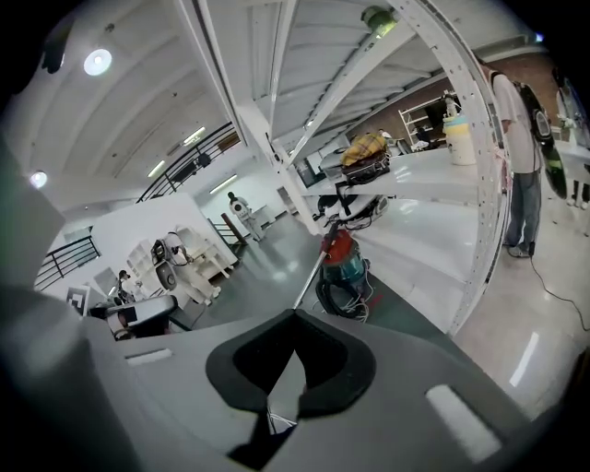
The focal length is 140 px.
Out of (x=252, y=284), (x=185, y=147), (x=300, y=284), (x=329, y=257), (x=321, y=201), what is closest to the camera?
(x=329, y=257)

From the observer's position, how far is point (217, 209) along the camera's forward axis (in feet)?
14.708

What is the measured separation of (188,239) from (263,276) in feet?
6.872

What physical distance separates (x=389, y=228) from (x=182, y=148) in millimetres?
5740

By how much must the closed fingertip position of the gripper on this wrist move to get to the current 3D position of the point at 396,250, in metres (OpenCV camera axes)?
(0.558, 0.011, 0.554)

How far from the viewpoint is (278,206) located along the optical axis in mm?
5215

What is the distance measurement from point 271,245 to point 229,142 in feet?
12.050

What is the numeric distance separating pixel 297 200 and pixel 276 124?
43.32 inches

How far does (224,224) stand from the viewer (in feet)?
14.777

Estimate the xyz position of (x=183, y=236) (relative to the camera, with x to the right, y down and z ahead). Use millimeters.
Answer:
(-2531, -47, 2686)

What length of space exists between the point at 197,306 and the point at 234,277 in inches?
38.58

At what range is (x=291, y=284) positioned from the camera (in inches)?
62.74

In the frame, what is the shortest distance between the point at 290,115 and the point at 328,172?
0.737 meters

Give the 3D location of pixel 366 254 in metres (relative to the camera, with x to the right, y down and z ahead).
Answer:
(0.677, 0.156, 1.241)

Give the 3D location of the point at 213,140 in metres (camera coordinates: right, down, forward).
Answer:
(-2.580, -3.090, 3.501)

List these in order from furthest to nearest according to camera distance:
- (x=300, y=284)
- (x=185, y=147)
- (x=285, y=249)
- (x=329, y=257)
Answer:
(x=185, y=147), (x=285, y=249), (x=300, y=284), (x=329, y=257)

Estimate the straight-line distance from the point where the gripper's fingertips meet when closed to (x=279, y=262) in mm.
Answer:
2186

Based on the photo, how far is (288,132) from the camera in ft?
5.425

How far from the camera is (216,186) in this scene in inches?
172.21

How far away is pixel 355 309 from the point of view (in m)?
0.844

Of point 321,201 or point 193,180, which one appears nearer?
point 321,201

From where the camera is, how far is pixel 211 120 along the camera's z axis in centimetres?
313.5

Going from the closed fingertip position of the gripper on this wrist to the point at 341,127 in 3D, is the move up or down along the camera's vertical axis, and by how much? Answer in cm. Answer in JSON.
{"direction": "up", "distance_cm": 101.3}

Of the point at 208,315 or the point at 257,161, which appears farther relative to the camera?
the point at 257,161

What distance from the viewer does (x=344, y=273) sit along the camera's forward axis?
0.943m

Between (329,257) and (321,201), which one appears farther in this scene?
(321,201)

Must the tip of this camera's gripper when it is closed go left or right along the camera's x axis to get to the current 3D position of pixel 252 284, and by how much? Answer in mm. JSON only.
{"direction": "left", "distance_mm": 670}
